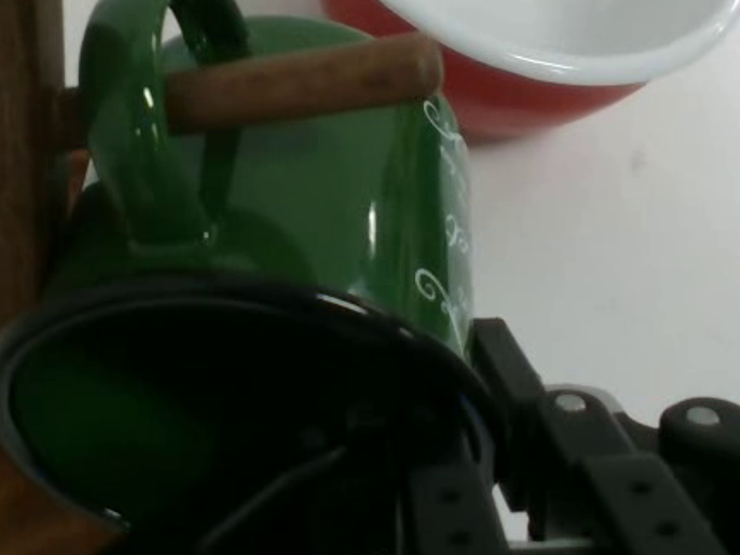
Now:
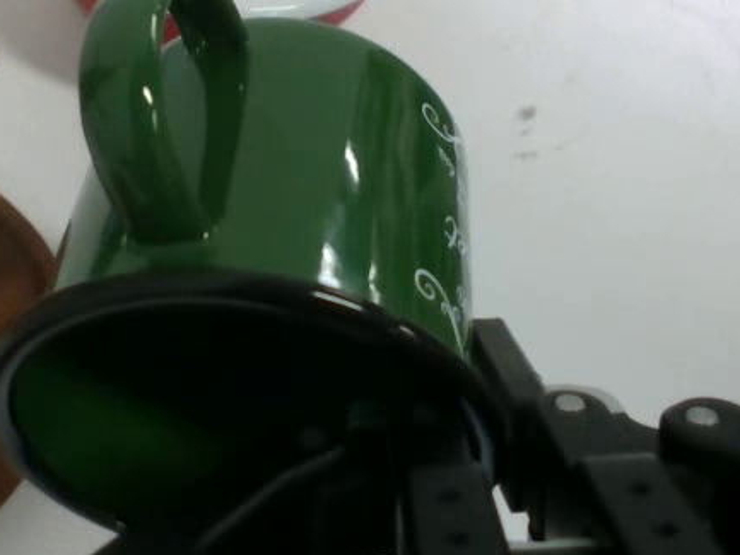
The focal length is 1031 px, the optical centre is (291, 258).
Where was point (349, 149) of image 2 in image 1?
moved
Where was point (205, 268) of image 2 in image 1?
moved
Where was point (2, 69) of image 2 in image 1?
hidden
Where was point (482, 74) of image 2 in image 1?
out of view
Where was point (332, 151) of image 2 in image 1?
moved
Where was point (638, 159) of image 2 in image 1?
out of view
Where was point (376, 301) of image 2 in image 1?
moved
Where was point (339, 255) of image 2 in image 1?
moved
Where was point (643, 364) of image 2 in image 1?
out of view
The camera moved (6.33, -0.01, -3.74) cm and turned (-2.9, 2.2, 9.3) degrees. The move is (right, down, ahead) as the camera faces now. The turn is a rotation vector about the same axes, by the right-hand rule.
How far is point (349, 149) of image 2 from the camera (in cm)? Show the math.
Match in image 1: it moved, so can't triangulate
Depth by eye ~ 16.8 cm
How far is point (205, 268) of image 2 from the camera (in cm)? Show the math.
Match in image 1: it moved, so can't triangulate
Depth by eye ~ 13.8 cm
